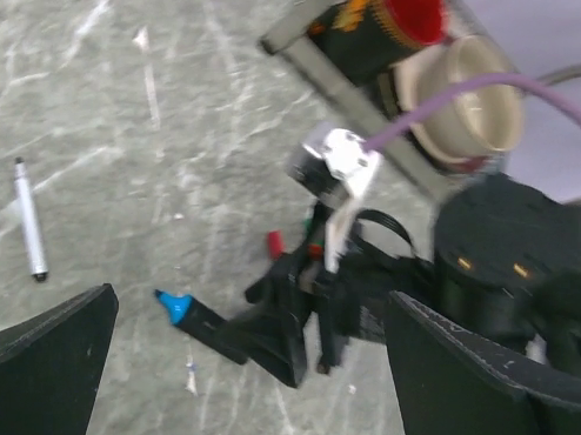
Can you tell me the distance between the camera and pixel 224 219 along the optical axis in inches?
16.30

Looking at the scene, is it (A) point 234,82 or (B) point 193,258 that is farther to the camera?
(A) point 234,82

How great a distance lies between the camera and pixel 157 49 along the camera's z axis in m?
0.42

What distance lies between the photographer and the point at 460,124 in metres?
0.53

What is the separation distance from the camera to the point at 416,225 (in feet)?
1.97

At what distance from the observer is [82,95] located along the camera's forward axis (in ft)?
1.18

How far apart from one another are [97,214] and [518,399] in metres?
0.33

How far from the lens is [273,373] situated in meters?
0.33

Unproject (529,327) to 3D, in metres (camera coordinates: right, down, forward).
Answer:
(0.118, 0.054, 0.229)

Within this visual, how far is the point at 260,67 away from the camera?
49.4 centimetres

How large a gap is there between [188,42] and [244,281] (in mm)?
232

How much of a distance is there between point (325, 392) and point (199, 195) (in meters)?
0.22

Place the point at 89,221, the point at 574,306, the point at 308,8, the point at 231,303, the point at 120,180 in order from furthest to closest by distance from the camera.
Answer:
the point at 308,8
the point at 231,303
the point at 120,180
the point at 89,221
the point at 574,306

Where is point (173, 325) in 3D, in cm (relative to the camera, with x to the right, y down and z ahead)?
(-9.3, 8.5, 35.5)

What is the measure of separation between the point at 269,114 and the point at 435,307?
0.30 metres

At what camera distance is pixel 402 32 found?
43.9 cm

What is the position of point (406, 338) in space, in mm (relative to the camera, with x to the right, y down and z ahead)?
(31, 33, 125)

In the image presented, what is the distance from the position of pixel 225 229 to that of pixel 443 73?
12.47 inches

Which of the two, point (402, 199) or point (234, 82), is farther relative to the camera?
point (402, 199)

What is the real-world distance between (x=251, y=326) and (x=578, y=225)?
8.04 inches

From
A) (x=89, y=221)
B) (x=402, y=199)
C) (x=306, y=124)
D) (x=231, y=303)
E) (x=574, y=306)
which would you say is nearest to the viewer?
(x=574, y=306)

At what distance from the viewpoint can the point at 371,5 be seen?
43.4 centimetres

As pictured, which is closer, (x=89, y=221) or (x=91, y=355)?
(x=91, y=355)
